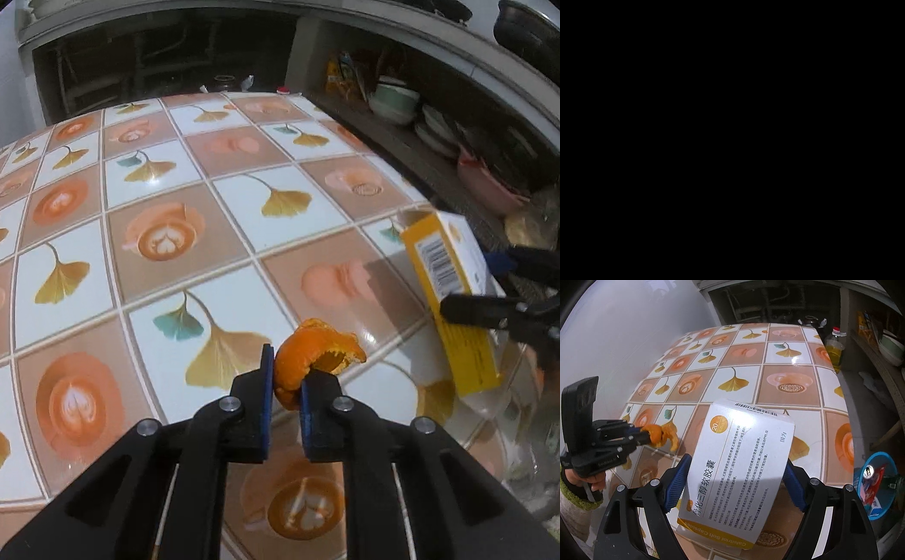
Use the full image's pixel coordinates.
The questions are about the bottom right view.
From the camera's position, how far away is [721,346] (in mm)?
315

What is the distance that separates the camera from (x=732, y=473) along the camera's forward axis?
9.1cm

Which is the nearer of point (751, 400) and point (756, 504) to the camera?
point (756, 504)

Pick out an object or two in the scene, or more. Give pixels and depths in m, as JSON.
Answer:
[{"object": "table", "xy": [795, 381], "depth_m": 0.186}]

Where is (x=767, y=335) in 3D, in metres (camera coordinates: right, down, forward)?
(0.081, -0.228, 0.288)

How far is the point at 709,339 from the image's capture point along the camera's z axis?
377mm

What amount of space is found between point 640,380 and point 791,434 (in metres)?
0.500

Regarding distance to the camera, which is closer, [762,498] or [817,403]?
[762,498]

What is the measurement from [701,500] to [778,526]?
82mm

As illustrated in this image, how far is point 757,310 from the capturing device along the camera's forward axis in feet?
3.278

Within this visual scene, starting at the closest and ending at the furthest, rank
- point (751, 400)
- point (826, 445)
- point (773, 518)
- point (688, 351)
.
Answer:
point (773, 518) < point (826, 445) < point (751, 400) < point (688, 351)

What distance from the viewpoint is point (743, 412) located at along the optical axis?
10.2 centimetres

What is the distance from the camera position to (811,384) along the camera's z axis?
174 millimetres

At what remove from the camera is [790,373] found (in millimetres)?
198

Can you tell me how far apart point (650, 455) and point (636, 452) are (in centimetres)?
4.9

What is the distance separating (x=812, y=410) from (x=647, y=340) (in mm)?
637

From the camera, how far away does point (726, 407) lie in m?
0.105

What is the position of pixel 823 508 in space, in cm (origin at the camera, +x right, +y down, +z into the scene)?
(4.5, 4.5, 4.7)
